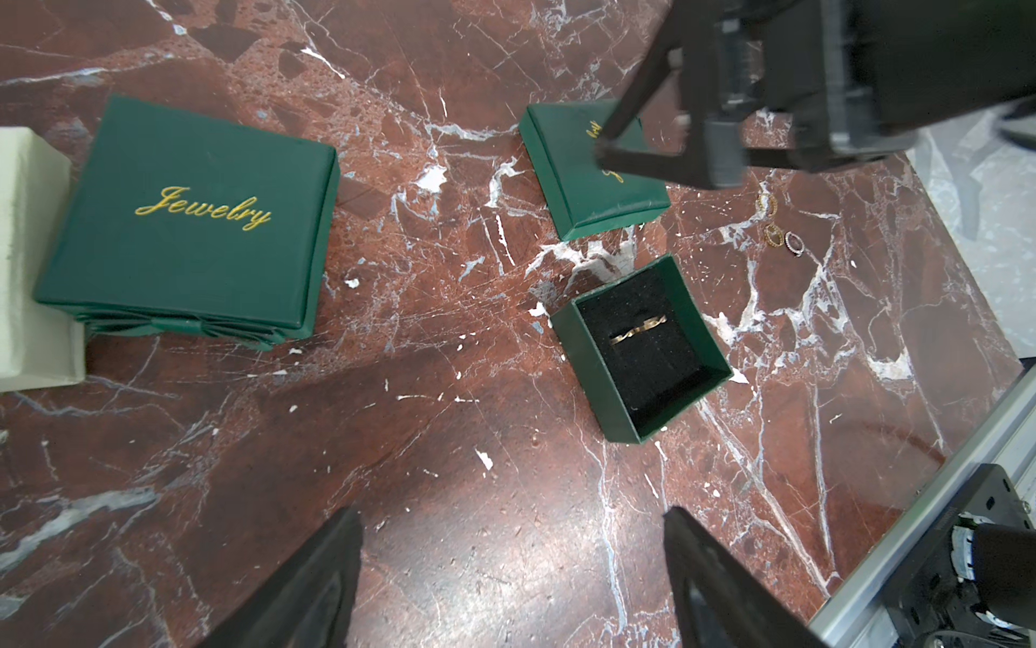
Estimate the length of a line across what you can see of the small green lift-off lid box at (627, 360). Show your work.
Real size ≈ 8.7 cm
Endpoints: (581, 384), (703, 323)
Size in the image = √((703 − 581)² + (384 − 323)²) = 136 px
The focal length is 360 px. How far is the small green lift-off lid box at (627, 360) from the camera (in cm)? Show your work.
Distance = focal length × real size ÷ size in the image = 360 × 8.7 ÷ 136 = 23.0 cm
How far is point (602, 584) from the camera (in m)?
0.200
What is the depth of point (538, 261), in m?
0.236
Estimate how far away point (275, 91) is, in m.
0.206
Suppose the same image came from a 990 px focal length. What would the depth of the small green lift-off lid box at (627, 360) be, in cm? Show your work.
Distance = focal length × real size ÷ size in the image = 990 × 8.7 ÷ 136 = 63.3 cm
